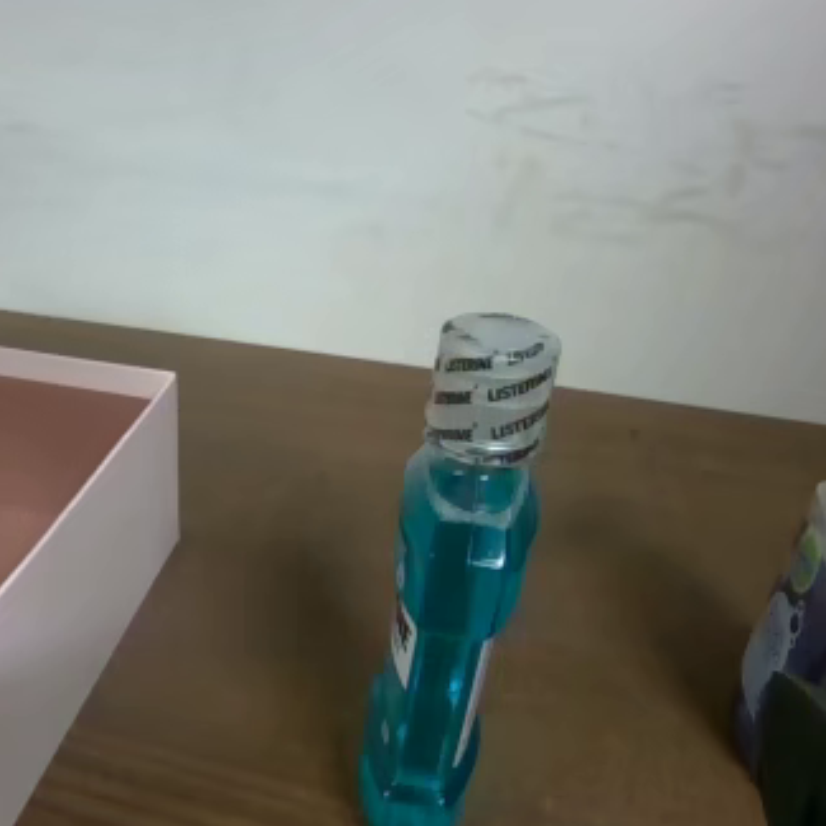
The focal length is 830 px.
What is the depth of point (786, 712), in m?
0.09
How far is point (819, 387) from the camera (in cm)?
57.6
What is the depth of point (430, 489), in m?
0.22
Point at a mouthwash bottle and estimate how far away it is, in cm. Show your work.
Location: (468, 514)
Endpoints: (396, 574), (520, 593)
Size in pixels = sqrt((520 - 396)^2 + (593 - 574)^2) = 125 px
Real size ≈ 3.3 cm
Depth = focal length * real size / size in pixels = 830 * 3.3 / 125 = 21.9 cm
